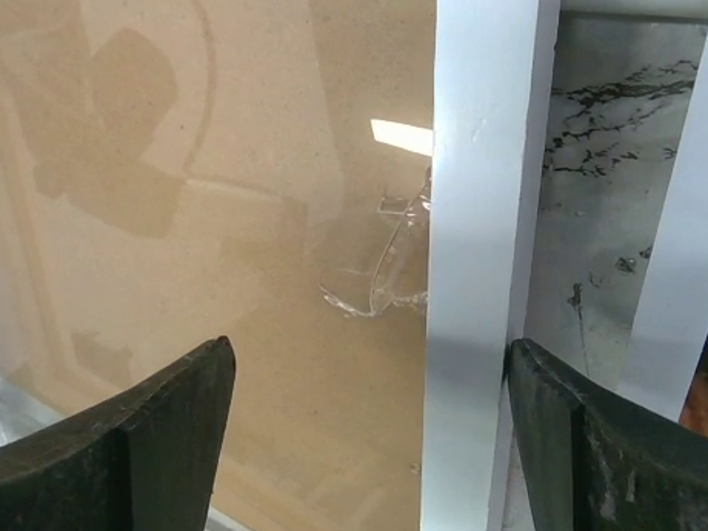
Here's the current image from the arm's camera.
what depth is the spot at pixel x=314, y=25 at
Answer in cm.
In camera coordinates, the spot at pixel x=314, y=25 has a depth of 15.9 centimeters.
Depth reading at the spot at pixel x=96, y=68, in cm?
The distance between the lens and the spot at pixel x=96, y=68 is 21.7 centimeters.
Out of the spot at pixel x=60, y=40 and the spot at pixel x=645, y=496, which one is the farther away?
Of the pair the spot at pixel x=60, y=40 and the spot at pixel x=645, y=496, the one farther out is the spot at pixel x=60, y=40.
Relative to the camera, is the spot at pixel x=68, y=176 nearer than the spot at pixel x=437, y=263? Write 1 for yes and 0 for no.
0
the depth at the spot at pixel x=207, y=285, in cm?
In camera coordinates, the spot at pixel x=207, y=285 has a depth of 22.6 centimeters.
